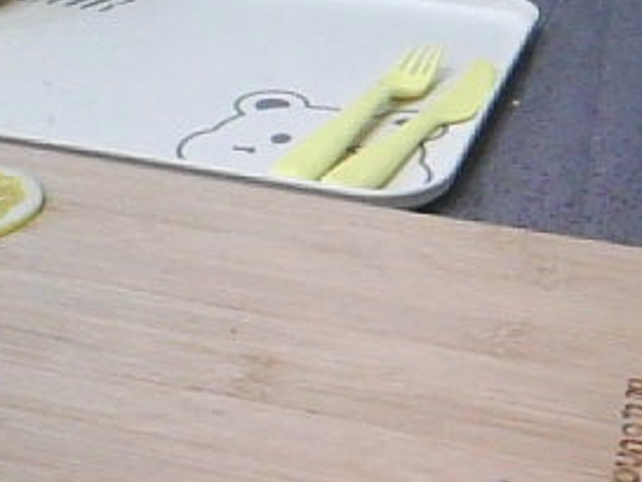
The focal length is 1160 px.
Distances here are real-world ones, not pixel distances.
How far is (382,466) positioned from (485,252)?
125mm

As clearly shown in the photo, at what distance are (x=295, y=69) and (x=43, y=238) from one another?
8.57 inches

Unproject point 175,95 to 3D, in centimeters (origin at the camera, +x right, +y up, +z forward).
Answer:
(-7.1, 7.1, 58.8)

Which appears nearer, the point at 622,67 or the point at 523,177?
the point at 523,177

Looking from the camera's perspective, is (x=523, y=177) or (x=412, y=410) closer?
(x=412, y=410)

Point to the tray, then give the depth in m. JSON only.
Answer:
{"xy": [107, 50], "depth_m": 0.639}

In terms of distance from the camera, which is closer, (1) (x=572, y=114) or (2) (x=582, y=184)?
(2) (x=582, y=184)

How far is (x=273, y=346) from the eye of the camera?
1.244 ft

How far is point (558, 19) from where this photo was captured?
2.291 ft

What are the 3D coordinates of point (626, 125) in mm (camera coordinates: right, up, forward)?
(151, 57, 567)

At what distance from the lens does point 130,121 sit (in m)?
0.56

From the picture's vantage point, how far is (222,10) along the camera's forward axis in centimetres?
69.3

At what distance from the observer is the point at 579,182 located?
20.27 inches

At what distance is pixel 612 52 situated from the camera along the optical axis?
65.0cm

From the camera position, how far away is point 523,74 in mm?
626

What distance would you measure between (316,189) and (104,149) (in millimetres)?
94

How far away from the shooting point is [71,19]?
2.218 ft

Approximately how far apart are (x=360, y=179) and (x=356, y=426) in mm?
174
